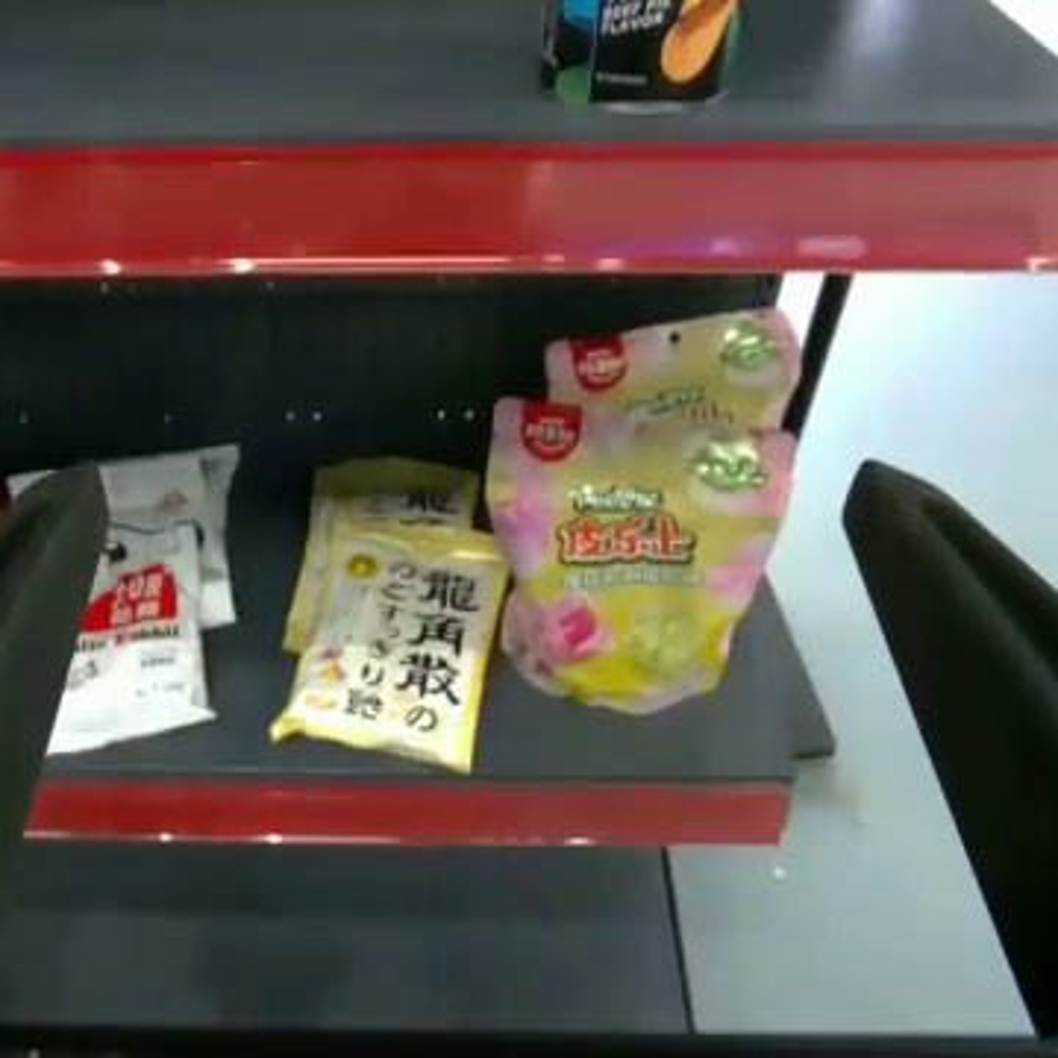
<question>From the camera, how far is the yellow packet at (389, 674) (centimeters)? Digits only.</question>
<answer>63.8</answer>
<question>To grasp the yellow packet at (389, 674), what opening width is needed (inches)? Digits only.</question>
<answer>4.7</answer>
